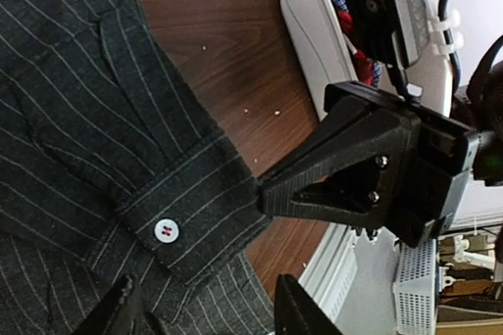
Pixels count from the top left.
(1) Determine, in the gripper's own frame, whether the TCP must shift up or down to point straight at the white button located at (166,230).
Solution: down
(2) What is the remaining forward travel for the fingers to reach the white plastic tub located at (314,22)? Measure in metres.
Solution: about 0.349 m
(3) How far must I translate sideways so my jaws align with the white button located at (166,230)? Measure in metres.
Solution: 0.019 m to the left
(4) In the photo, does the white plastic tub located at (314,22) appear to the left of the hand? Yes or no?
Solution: no
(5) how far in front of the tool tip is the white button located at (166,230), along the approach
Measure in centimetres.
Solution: about 4.9 cm
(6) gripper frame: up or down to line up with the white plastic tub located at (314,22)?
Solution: up
